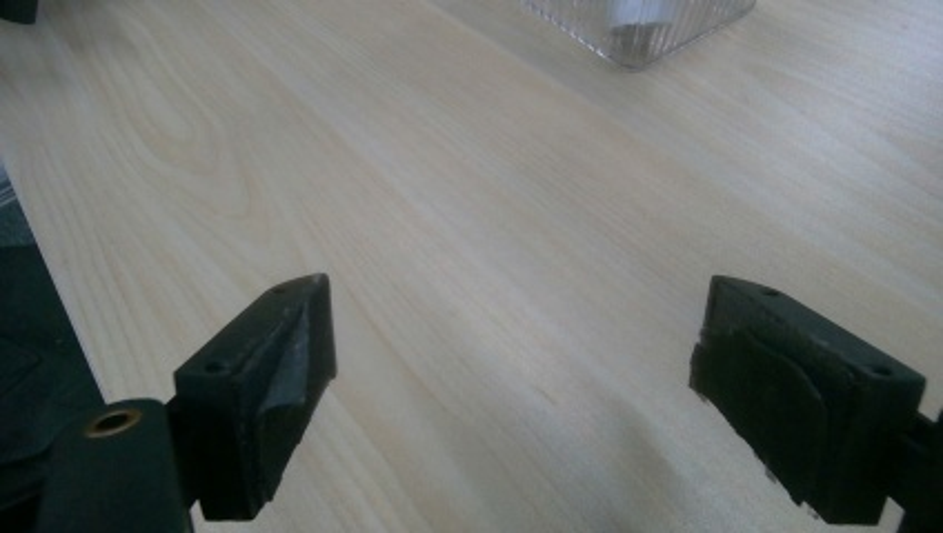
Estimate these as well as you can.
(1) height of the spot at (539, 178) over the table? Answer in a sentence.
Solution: Relative to the table, the height of the spot at (539, 178) is 0 mm.
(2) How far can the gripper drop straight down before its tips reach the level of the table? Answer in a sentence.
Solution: The fingertips are 34 mm off the table.
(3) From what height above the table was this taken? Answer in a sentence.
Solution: The camera is 134 mm above the table.
